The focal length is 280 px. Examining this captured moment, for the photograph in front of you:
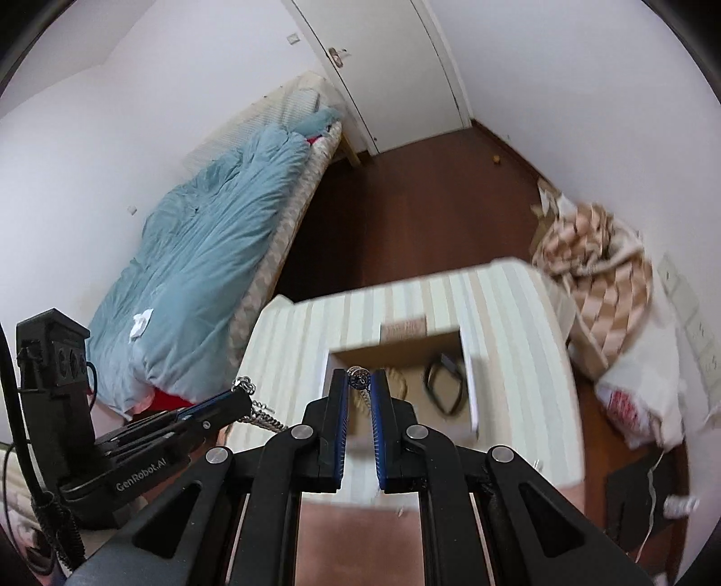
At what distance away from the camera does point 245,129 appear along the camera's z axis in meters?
1.83

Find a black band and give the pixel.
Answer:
[443, 382]

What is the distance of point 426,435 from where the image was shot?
2.87 inches

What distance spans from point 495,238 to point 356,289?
0.66 m

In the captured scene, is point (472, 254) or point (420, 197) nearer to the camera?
point (472, 254)

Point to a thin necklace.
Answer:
[359,377]

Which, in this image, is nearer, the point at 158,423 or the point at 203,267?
the point at 158,423

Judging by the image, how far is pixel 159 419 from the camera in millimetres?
159

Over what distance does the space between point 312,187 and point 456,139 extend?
1408 mm

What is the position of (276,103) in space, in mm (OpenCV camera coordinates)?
(-652, -1615, 1702)

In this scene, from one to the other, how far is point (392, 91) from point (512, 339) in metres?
2.22

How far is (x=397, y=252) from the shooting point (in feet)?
4.14

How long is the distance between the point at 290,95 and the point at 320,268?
1.49 m

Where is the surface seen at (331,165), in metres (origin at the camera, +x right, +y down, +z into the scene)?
(-0.239, -1.284, 2.293)

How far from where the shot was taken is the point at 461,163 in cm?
155.1

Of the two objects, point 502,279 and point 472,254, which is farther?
point 472,254

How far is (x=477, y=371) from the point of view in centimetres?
33.5

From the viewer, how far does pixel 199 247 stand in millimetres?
737

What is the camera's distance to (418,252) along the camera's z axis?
1205mm
